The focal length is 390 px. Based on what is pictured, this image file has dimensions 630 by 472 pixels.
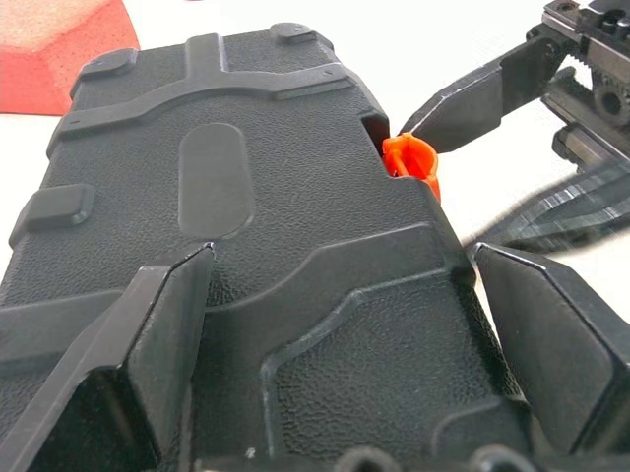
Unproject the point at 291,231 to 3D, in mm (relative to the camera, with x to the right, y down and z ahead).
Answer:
(-6, -2, 112)

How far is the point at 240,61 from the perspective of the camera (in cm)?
17.1

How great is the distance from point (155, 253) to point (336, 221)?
0.171 ft

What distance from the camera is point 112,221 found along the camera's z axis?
11.8 cm

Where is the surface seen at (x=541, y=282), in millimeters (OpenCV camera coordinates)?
(44, 8, 74)

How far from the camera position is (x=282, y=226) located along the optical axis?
0.373ft

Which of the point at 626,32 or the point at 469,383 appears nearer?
the point at 469,383

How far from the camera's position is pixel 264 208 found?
11.8cm

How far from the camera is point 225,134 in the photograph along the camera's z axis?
14.1 cm

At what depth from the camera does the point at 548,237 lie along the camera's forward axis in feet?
0.362

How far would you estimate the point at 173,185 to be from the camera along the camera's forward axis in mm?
126

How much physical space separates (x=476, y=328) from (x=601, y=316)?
0.106 feet

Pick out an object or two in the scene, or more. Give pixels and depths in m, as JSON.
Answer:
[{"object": "lid", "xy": [245, 188], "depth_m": 0.124}]

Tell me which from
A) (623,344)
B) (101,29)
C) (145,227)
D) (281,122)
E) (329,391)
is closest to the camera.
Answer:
(623,344)

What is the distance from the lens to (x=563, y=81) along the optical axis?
0.146 m

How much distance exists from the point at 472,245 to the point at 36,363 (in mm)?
119

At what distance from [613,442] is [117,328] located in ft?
0.266
